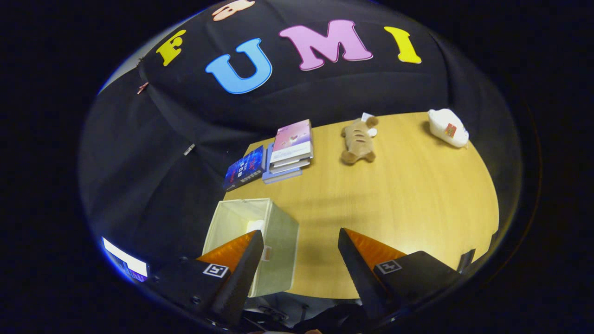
<question>Checking: how far is the spot at pixel (x=316, y=97) from the plush toy at (x=358, y=141)?</question>
<answer>0.386 m</answer>
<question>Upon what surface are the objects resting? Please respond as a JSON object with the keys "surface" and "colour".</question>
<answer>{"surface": "wooden table", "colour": "light brown"}</answer>
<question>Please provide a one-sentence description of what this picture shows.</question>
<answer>A wide-angle view past two gripper fingers shows a light wooden table holding an open pale container, several book-like items and two soft toys, with colourful letters on a black cloth behind it.</answer>
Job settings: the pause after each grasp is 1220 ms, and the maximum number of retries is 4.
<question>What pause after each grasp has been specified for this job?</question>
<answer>The specified pause after each grasp is 1220 ms.</answer>
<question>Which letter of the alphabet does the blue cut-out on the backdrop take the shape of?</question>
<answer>The letter U.</answer>
